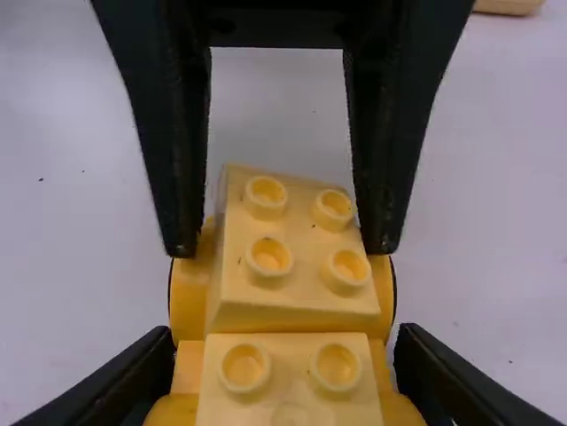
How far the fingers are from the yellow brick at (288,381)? Something like 33 millimeters.
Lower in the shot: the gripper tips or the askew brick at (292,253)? In the shot, the gripper tips appear lower than the askew brick at (292,253).
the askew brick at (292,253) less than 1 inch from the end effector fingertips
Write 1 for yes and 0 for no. 0
